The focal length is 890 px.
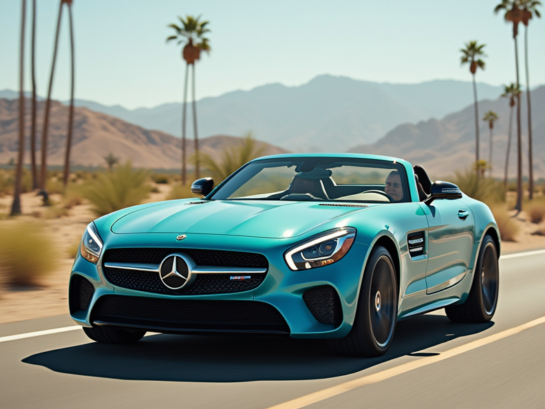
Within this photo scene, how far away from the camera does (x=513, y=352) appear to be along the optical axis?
7.04 m

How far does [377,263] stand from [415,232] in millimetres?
865

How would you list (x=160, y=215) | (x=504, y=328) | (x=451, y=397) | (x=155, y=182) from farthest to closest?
1. (x=155, y=182)
2. (x=504, y=328)
3. (x=160, y=215)
4. (x=451, y=397)

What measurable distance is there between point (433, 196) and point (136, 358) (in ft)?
9.41

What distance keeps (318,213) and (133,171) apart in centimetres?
2339

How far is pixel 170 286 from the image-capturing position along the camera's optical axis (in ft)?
19.2

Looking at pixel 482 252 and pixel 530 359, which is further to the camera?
pixel 482 252

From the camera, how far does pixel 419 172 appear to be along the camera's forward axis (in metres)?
8.30

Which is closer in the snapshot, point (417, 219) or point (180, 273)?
point (180, 273)

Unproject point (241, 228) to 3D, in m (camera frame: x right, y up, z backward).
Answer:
(-0.21, -0.16, -6.10)

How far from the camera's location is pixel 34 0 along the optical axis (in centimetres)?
3702

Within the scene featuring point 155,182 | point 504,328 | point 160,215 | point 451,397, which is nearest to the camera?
point 451,397

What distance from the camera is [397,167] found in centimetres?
779

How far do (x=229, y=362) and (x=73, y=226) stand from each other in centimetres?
1916

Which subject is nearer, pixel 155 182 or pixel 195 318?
pixel 195 318

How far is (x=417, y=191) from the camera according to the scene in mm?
7720

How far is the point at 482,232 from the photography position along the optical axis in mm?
8660

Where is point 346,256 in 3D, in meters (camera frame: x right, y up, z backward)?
(0.50, -0.35, -6.00)

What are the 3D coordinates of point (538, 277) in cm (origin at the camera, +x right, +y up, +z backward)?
(410, -113, -1364)

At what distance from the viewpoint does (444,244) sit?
25.3 ft

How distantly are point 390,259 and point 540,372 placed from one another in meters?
1.32

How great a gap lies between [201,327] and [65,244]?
564 inches

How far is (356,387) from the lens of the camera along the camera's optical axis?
555 cm
